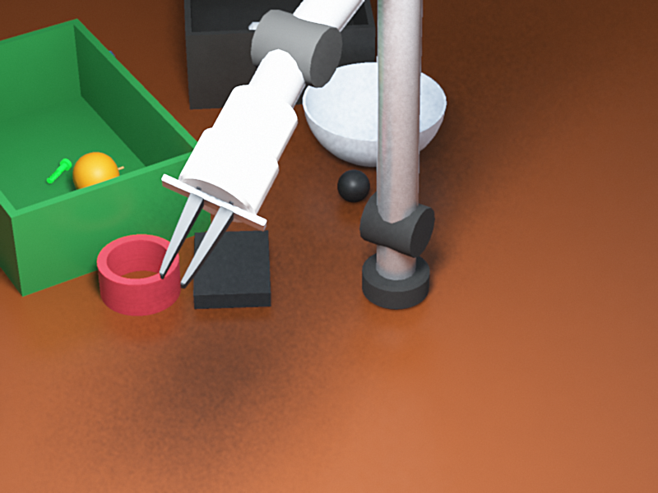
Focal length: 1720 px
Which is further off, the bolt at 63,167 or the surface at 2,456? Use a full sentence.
In terms of distance to the camera, between the bolt at 63,167 and the surface at 2,456 the larger belongs to the bolt at 63,167.
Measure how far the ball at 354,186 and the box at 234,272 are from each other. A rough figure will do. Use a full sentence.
The distance from the ball at 354,186 to the box at 234,272 is 0.2 meters.
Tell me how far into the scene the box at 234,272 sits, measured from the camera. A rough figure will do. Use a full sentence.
The box at 234,272 has a depth from the camera of 2.1 meters.
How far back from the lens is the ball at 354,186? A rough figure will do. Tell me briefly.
The ball at 354,186 is at a depth of 2.2 meters.
